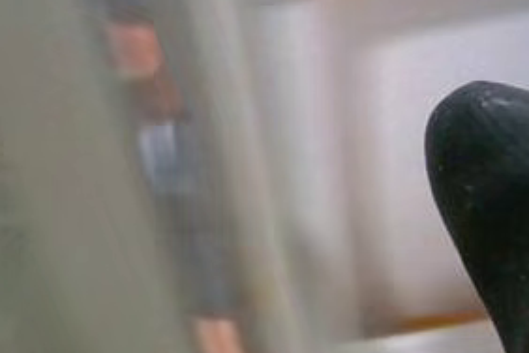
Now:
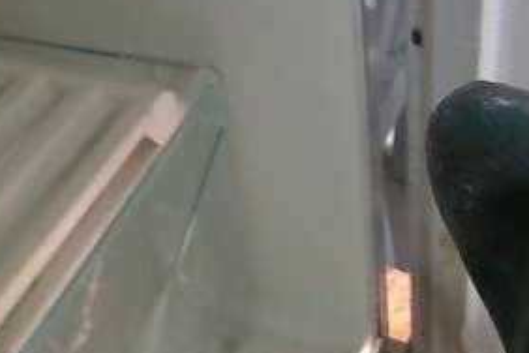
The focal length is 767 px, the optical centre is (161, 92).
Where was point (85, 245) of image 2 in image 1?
out of view
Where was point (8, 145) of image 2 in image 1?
out of view
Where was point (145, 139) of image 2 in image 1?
out of view
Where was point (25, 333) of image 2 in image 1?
out of view
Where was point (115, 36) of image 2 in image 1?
out of view
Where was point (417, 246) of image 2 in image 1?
[232, 296]
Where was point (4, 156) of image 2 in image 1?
out of view
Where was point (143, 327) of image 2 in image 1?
out of view
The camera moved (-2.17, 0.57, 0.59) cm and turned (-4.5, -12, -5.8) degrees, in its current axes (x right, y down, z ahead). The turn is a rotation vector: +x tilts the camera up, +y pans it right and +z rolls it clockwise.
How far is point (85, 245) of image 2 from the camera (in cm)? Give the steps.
Match in image 1: out of view, so can't triangulate
Depth ≈ 34.4 cm
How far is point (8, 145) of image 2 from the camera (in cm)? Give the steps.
Match in image 1: out of view, so can't triangulate
Depth ≈ 37.7 cm
